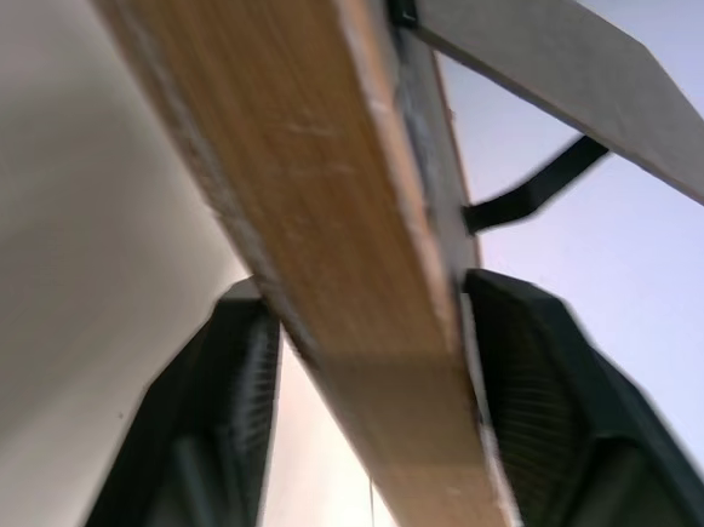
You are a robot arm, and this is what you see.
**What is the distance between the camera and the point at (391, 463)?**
approx. 9.1 centimetres

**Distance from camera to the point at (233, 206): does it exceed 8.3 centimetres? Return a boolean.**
false

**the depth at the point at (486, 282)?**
approx. 8.8 centimetres

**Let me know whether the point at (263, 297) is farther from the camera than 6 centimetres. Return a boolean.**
true

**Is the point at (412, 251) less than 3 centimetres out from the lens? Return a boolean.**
false

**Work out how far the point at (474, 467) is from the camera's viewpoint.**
approx. 9.0 centimetres

